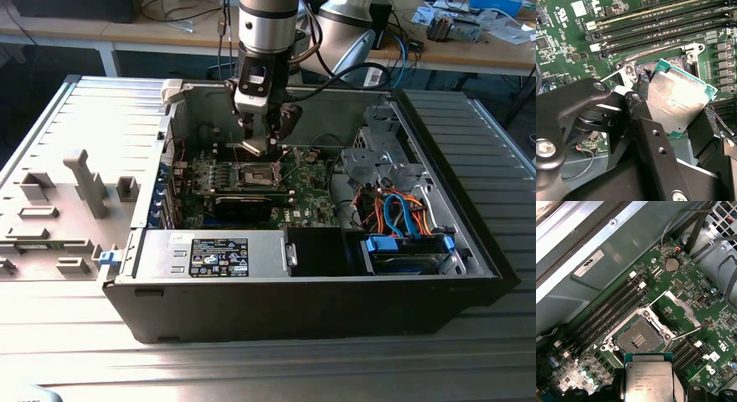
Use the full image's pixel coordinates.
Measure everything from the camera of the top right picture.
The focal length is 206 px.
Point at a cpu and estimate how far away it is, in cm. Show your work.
Pixel: (675, 100)
Endpoints: (648, 87), (697, 114)
Apparent size = sqrt((697 - 648)^2 + (114 - 87)^2) = 56 px
Real size: about 4.0 cm
Depth = focal length * real size / apparent size = 206 * 4.0 / 56 = 14.7 cm
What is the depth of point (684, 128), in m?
0.155
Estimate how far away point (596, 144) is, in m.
0.295
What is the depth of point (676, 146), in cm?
27.9
